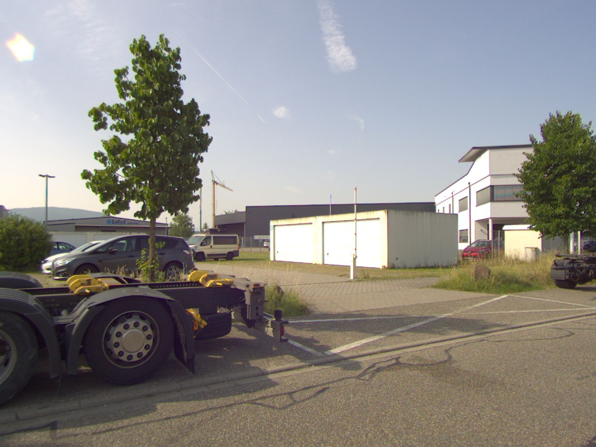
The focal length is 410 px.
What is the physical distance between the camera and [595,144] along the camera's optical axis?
1576 centimetres

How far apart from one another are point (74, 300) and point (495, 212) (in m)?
43.1

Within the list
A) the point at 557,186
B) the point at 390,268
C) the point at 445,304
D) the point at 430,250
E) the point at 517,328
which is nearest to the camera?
the point at 517,328

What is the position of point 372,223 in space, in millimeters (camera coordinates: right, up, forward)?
(4048, -36, 22644)

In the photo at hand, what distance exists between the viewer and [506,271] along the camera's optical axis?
13.7 meters

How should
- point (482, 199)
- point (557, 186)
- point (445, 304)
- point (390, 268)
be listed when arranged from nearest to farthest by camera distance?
point (445, 304) → point (557, 186) → point (390, 268) → point (482, 199)

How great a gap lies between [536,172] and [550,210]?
1508 millimetres

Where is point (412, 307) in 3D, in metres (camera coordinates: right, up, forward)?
(2.55, -1.83, 9.27)

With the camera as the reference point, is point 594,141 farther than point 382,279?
Yes

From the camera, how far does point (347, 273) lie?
51.4 feet

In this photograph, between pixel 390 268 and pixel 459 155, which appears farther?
pixel 459 155

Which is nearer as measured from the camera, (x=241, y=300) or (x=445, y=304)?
(x=241, y=300)

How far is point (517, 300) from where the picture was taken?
10604 mm

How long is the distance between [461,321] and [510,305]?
263cm

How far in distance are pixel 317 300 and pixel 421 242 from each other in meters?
15.0

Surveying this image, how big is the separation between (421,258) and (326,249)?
570cm

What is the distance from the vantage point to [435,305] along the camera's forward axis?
9.75 meters

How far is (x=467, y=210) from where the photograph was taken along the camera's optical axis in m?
49.3

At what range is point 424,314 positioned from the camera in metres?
8.58

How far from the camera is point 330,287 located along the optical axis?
12.1m

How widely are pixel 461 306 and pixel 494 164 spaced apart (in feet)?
119

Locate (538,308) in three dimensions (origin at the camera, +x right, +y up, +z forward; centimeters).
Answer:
(543, -186, 957)

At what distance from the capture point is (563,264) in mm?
11925
